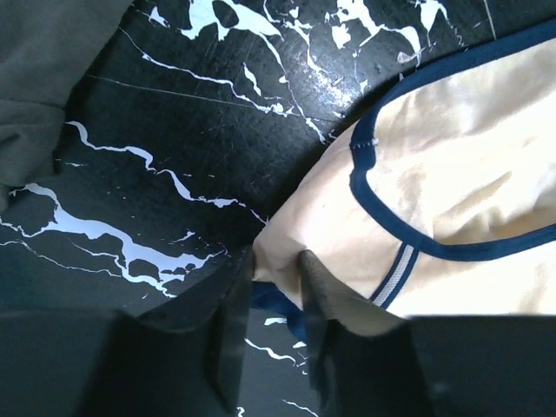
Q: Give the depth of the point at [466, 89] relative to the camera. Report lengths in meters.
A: The range from the camera to the point at [466, 89] is 0.133 meters.
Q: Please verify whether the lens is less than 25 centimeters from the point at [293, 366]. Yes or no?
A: yes
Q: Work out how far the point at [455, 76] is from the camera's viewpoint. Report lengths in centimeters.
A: Seen from the camera, the point at [455, 76] lies at a depth of 13.1 centimeters.
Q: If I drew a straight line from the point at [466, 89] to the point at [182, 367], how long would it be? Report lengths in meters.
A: The Euclidean distance from the point at [466, 89] to the point at [182, 367] measures 0.140 meters.
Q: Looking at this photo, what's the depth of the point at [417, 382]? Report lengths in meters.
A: Seen from the camera, the point at [417, 382] lies at a depth of 0.033 meters.
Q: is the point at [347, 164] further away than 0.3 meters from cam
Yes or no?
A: no
